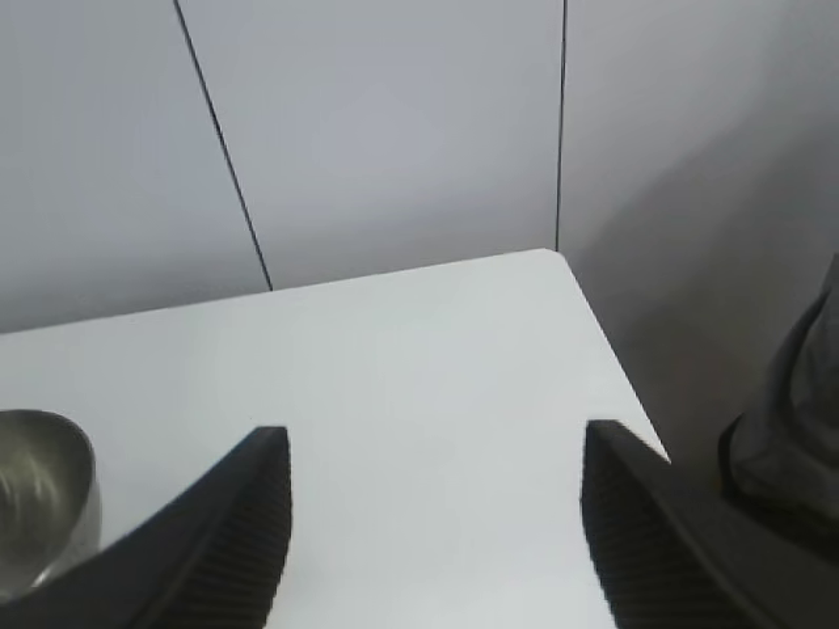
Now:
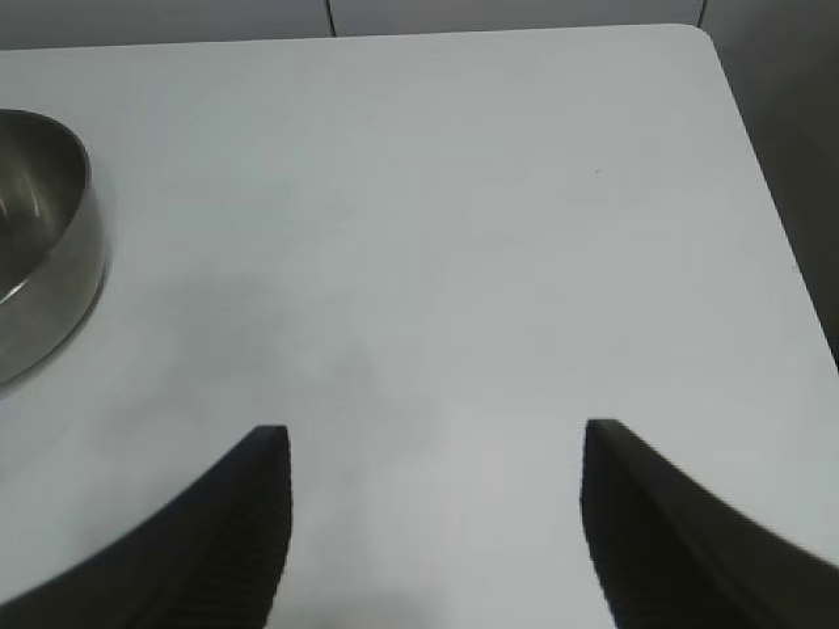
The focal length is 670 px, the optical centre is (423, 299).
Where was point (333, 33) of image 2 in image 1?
[270, 288]
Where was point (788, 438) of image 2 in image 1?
hidden
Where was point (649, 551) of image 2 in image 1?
on the gripper
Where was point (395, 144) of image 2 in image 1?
[337, 380]
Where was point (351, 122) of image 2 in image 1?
[298, 365]
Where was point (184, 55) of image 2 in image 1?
[146, 325]
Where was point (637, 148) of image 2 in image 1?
[526, 358]
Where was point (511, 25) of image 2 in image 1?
[414, 264]
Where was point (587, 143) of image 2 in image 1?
[488, 358]
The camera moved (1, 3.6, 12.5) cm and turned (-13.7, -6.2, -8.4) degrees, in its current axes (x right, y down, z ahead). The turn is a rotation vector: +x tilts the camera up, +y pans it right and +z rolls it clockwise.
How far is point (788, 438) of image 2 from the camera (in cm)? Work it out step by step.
Same point in image 1: hidden, so can't triangulate
Estimated depth ≈ 35.0 cm
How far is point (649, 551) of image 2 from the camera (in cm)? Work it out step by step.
Same point in image 1: it moves with the camera, so can't triangulate
Estimated depth ≈ 9.1 cm
